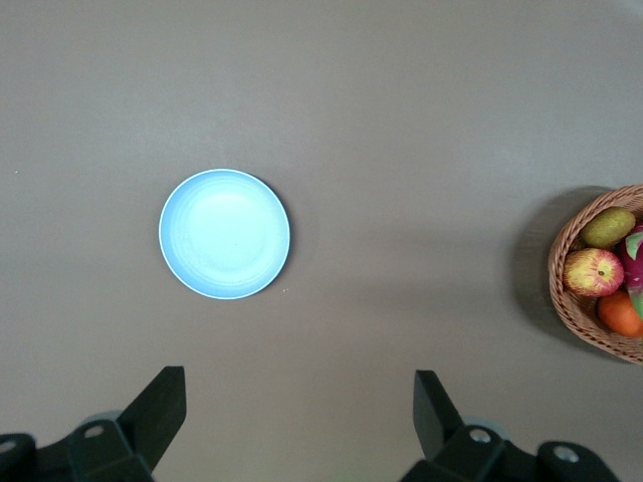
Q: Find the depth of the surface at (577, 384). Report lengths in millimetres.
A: 640 mm
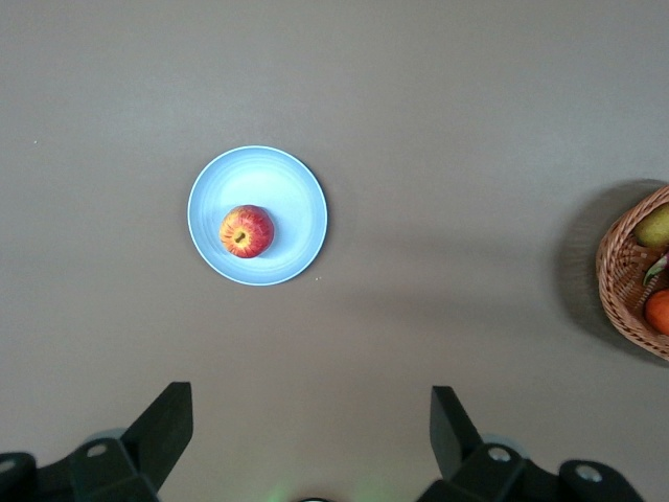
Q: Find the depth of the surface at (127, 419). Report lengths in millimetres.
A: 663 mm
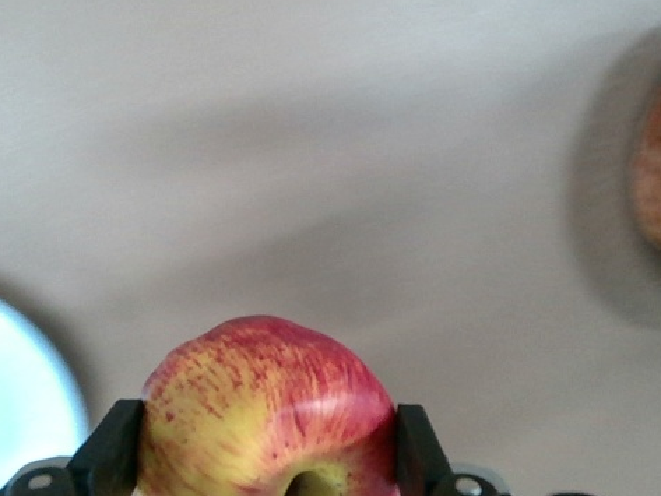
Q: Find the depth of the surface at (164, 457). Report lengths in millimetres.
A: 119 mm
